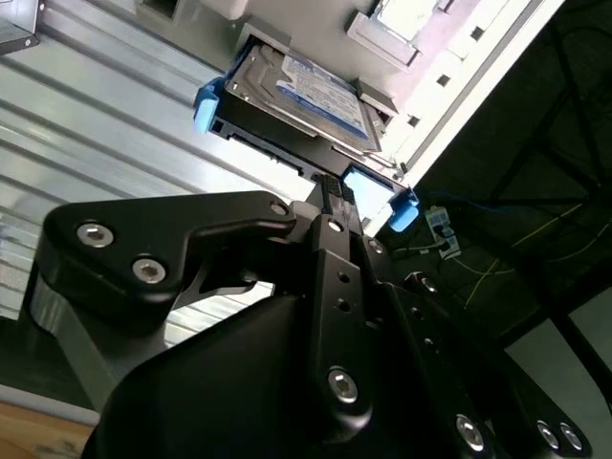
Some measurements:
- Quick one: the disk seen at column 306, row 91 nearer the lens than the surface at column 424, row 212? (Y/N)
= Y.
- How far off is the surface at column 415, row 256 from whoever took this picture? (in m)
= 1.447
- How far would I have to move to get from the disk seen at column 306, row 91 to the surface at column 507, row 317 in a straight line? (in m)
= 1.718
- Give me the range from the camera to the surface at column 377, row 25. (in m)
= 0.273
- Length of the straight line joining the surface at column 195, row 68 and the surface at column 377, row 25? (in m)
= 0.148
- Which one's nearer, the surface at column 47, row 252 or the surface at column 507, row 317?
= surface at column 47, row 252
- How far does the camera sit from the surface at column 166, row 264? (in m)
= 0.075
